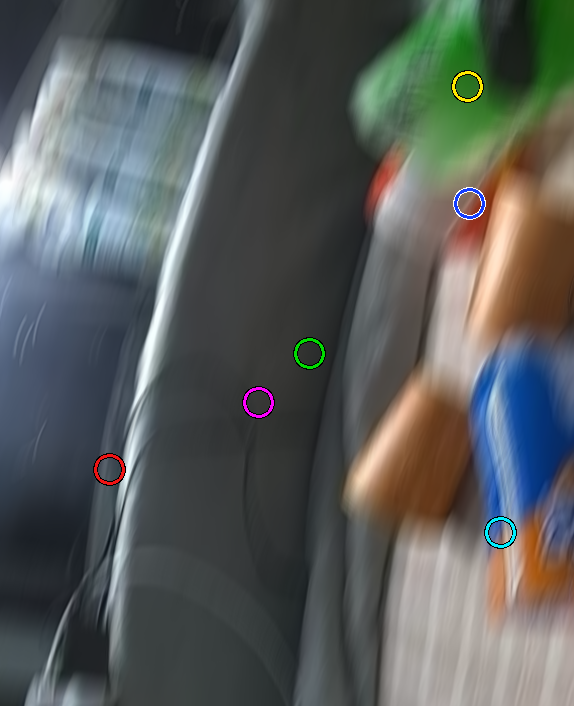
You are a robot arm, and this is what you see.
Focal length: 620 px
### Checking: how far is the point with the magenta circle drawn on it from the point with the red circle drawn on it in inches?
32

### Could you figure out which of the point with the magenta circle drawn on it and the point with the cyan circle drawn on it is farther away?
point with the magenta circle drawn on it

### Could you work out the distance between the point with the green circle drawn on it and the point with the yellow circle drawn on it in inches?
13

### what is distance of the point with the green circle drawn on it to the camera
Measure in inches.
20

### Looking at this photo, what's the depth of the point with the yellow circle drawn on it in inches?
8

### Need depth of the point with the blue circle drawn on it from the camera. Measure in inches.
16

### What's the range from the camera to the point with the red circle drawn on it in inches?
47

